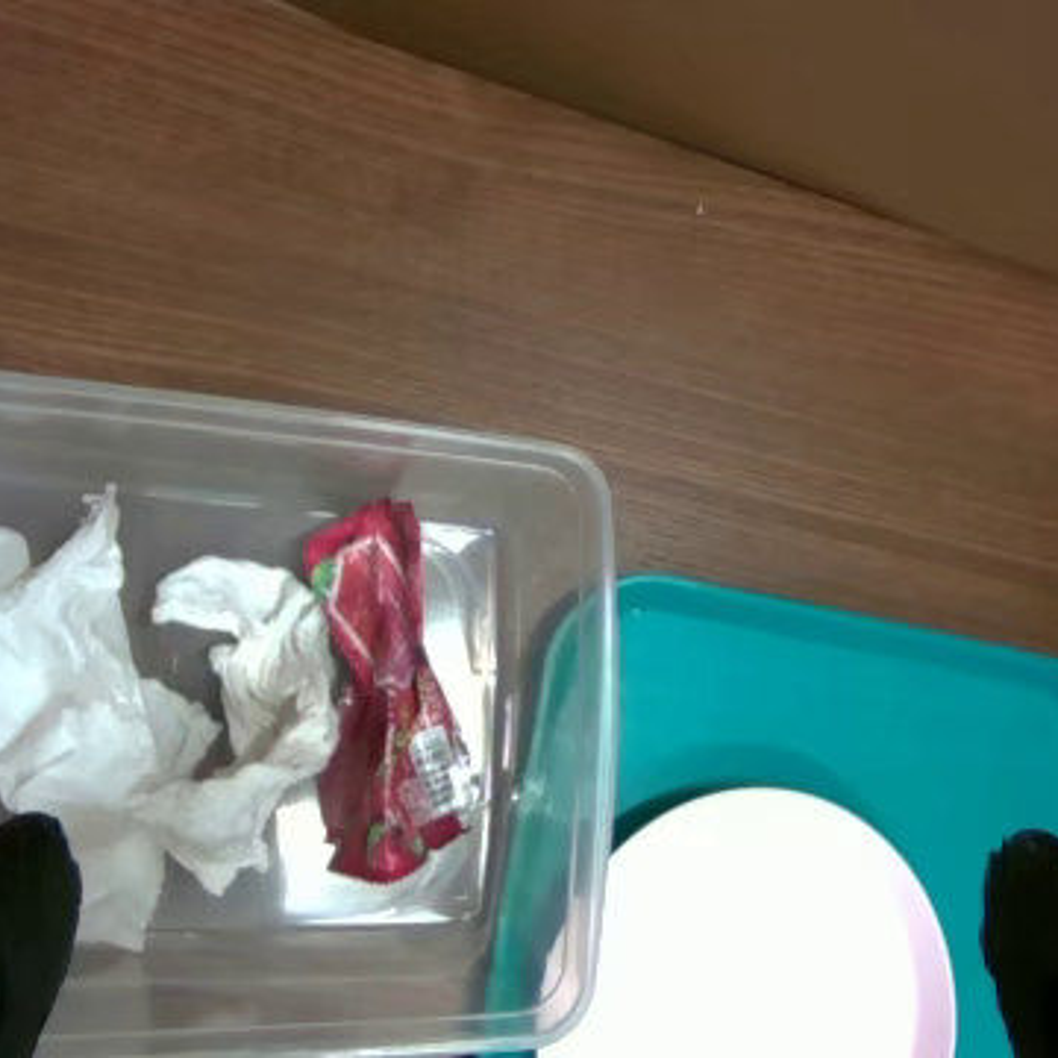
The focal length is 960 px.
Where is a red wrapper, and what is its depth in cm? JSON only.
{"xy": [392, 789], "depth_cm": 34.2}
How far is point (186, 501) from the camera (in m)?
0.365
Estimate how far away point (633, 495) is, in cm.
43.3
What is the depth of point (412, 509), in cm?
35.8
